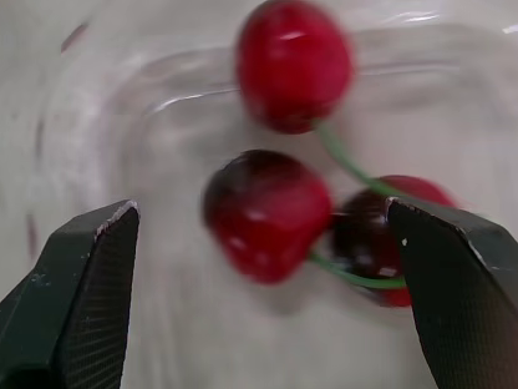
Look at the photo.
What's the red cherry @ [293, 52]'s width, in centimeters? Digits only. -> 2.9
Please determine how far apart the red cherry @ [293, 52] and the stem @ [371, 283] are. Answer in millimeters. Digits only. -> 55
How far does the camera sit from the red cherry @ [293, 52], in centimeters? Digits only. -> 11.2
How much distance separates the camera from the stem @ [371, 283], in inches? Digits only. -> 4.3
